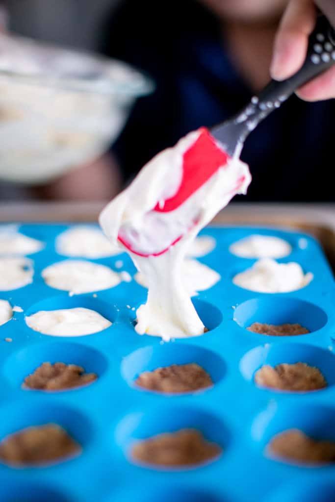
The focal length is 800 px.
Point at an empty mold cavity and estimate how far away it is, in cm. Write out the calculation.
Location: (169, 424)
Edges: (115, 432), (225, 426)
Size in pixels = √((225 − 115)² + (432 − 426)²) = 110 px
Real size ≈ 4.3 cm
Depth = focal length × real size ÷ size in pixels = 800 × 4.3 ÷ 110 = 31.3 cm
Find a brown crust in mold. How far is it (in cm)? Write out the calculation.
Location: (175, 448)
Edges: (131, 453), (220, 447)
Size in pixels = √((220 − 131)² + (453 − 447)²) = 89 px
Real size ≈ 3.3 cm
Depth = focal length × real size ÷ size in pixels = 800 × 3.3 ÷ 89 = 29.7 cm
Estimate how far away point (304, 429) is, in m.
0.31
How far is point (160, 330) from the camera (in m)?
0.36
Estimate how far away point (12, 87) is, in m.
0.43
